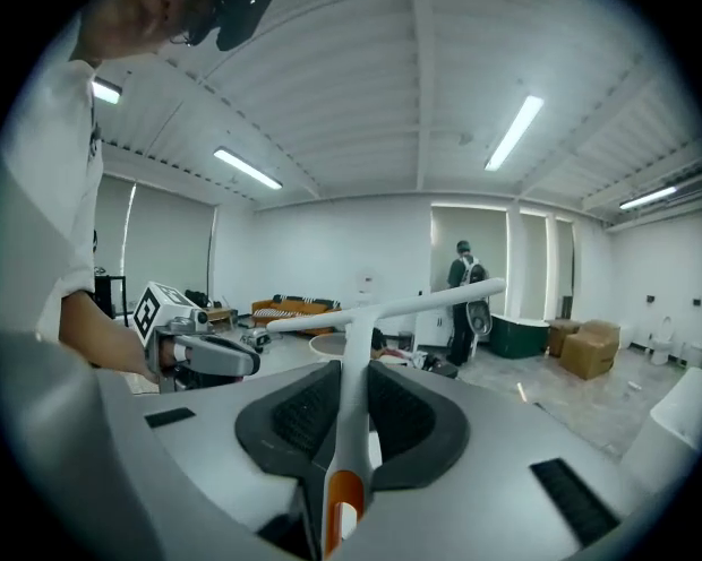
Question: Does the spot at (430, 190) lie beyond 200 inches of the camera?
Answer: no

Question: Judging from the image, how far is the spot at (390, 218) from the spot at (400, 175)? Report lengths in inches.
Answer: 30.7 inches

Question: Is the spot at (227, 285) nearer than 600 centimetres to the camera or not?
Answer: yes

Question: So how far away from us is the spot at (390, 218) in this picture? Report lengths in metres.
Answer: 2.987 metres

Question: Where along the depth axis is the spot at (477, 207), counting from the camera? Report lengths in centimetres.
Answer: 255.1 centimetres

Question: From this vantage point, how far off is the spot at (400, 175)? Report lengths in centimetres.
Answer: 257.8 centimetres

